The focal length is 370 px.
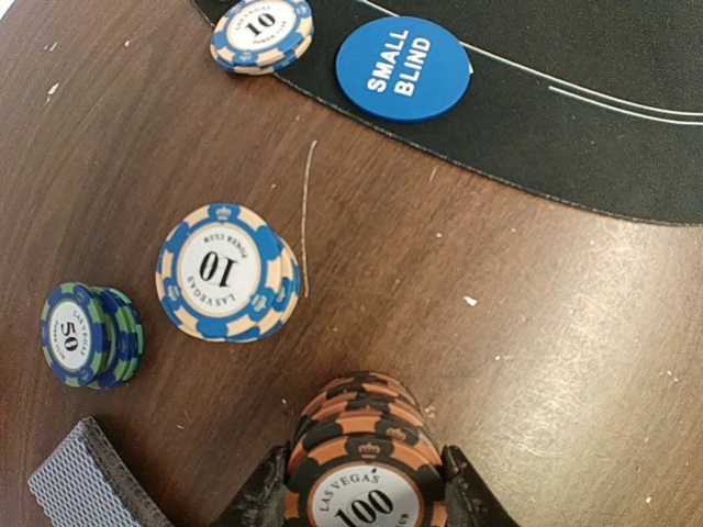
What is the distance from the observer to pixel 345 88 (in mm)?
120

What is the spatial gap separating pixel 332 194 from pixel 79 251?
0.377 feet

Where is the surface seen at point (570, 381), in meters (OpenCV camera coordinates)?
(0.074, 0.038, 0.114)

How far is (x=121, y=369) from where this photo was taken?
11.4 cm

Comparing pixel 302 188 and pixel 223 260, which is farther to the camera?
pixel 302 188

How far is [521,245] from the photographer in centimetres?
11.8

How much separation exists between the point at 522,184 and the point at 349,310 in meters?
0.07

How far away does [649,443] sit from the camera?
109 mm

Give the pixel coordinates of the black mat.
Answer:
(571,121)

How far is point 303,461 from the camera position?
0.08 metres

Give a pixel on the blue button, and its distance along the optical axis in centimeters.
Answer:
[403,68], 11.8 centimeters

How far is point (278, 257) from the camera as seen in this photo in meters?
0.10

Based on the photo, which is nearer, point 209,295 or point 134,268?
point 209,295

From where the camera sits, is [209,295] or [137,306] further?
[137,306]

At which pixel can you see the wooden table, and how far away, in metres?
[527,329], 0.116 metres

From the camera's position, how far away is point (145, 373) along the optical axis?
124 millimetres

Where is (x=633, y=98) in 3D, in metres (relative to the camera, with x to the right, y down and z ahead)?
(0.116, -0.075, 0.116)

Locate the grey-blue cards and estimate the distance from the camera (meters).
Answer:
(88, 483), 0.105 meters

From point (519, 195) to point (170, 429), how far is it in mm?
156

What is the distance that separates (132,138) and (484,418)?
0.584ft

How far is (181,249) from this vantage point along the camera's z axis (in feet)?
0.34
